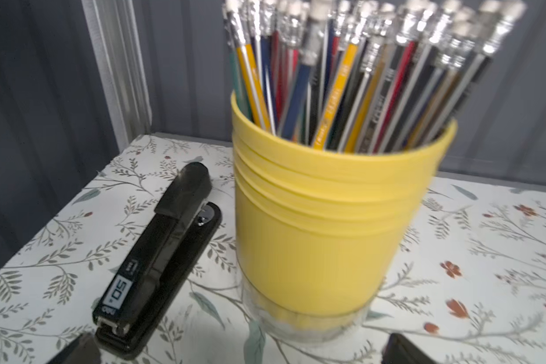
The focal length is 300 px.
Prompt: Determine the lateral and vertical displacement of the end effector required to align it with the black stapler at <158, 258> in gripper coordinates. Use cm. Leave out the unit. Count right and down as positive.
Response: [-6.1, 6.1]

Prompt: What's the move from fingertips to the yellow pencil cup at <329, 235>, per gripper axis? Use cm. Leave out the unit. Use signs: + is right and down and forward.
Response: [4.2, -0.4, 5.0]

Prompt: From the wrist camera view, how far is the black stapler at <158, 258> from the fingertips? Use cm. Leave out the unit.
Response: 13.9

